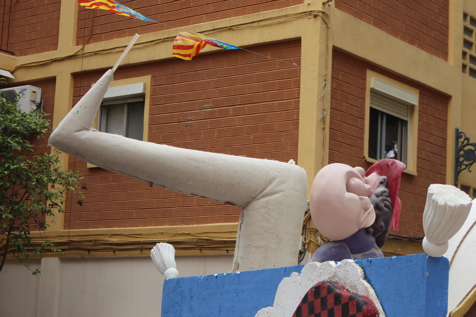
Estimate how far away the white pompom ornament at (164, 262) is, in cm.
543.8
